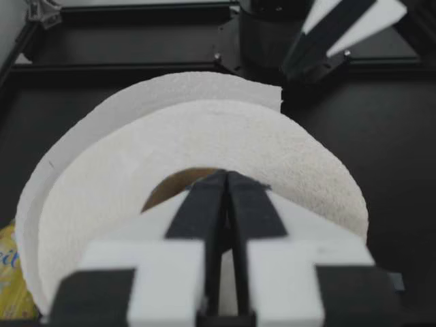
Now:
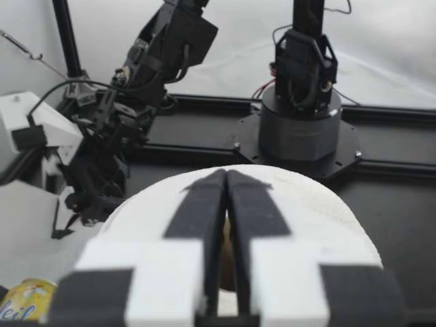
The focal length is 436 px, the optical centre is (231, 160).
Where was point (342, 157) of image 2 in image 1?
[330, 58]
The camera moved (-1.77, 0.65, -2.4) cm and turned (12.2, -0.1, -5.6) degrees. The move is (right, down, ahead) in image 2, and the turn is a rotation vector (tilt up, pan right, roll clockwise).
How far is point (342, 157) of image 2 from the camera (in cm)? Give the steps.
Same point in image 1: (330, 58)
Lens distortion: small
With the camera's turn undone = (330, 58) rotated by (-12.2, 0.1, 5.6) degrees = (333, 162)
Shift in x = 333 - 342 = -9 px, too small to triangulate
Depth ≈ 60.6 cm
